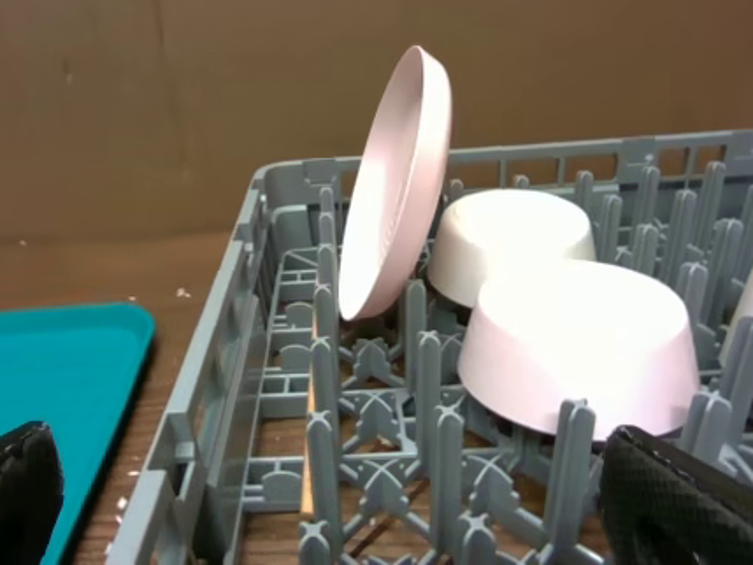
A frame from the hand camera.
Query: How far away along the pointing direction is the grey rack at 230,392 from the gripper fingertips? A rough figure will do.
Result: 166 mm
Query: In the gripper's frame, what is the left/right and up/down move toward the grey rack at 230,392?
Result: 52 mm left, 121 mm down
